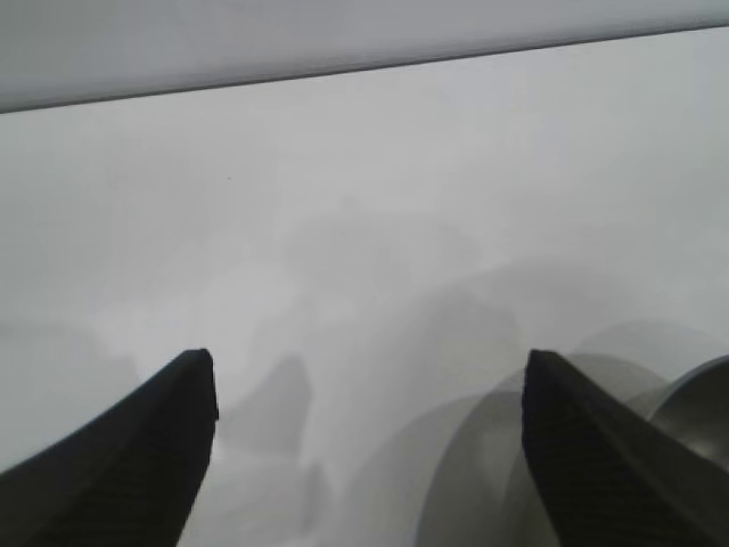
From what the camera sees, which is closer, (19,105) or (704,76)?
(19,105)

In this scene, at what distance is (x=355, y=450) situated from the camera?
260 millimetres

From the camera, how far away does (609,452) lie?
3.39 inches

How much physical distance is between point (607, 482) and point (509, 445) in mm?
214

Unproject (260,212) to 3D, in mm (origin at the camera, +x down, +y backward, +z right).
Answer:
(-21, -277, -54)

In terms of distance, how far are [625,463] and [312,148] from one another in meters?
0.242

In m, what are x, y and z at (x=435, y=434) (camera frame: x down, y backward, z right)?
(0.083, -0.277, 0.029)

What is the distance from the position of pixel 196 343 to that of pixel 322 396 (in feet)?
0.196

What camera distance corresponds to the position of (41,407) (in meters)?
0.219

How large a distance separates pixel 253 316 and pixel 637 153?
28.0 centimetres

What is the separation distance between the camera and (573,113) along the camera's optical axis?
0.381m

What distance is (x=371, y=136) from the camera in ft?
1.033

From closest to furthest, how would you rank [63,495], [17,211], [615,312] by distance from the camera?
1. [63,495]
2. [17,211]
3. [615,312]

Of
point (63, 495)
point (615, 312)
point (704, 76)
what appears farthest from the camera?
point (704, 76)

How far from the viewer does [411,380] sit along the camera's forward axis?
0.281 meters

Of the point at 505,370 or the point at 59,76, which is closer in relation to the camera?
the point at 59,76

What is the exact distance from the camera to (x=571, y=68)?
0.393m

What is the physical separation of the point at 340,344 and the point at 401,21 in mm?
174

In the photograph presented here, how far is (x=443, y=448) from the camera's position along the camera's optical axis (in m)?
0.276

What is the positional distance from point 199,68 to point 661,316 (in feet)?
0.963

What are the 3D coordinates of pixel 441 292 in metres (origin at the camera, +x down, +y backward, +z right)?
(0.018, -0.303, 0.035)

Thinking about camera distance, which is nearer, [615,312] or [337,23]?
[337,23]

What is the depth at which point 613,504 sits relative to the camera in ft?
0.278
